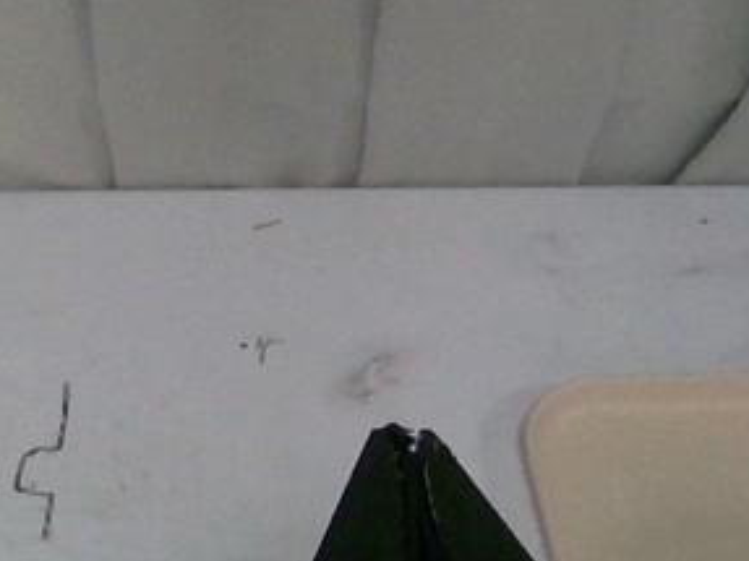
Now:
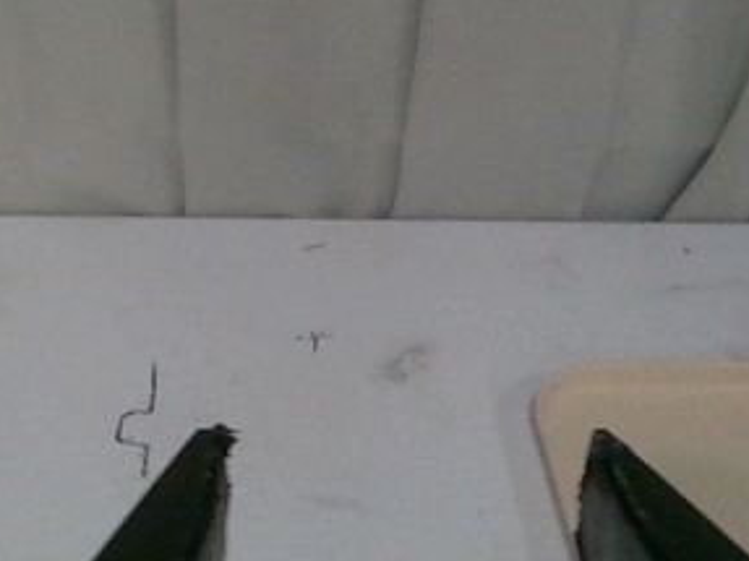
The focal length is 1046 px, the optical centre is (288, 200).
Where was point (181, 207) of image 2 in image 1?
[109, 178]
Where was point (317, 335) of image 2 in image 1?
[264, 341]
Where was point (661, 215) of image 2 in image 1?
[675, 176]
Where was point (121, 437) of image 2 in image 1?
[21, 484]
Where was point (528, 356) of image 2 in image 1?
[518, 363]
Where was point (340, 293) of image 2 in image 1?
[295, 285]
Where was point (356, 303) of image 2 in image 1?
[313, 298]
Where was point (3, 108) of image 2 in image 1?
out of view
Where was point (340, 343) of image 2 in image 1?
[292, 351]
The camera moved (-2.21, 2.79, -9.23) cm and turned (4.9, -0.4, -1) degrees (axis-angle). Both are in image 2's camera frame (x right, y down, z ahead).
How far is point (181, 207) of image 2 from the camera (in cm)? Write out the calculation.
In image 1: (109, 178)
Lens distortion: small
With the camera's turn undone = (109, 178) rotated by (-4.9, 0.4, 1) degrees = (116, 264)
Disparity in x = 116 - 181 = -65 px
Pixels from centre = 116 - 288 = -172 px
Depth = (focal length * move right - pixels from centre * move ahead) / disparity = (1046 * (-2.21) - (-172) * (-9.23)) / (-65) = (-2311.66 - 1587.56) / (-65) = -3899.22 / (-65) = 60.0 cm
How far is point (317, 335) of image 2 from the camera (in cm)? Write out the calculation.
In image 1: (264, 341)
Lens distortion: small
With the camera's turn undone = (264, 341) rotated by (-4.9, 0.4, 1) degrees = (268, 433)
Disparity in y = 433 - 335 = 98 px
Pixels from centre = 433 - 200 = 233 px
Depth = (focal length * move down - pixels from centre * move ahead) / disparity = (1046 * 2.79 - 233 * (-9.23)) / 98 = (2918.34 - (-2150.59)) / 98 = 5068.93 / 98 = 51.7 cm
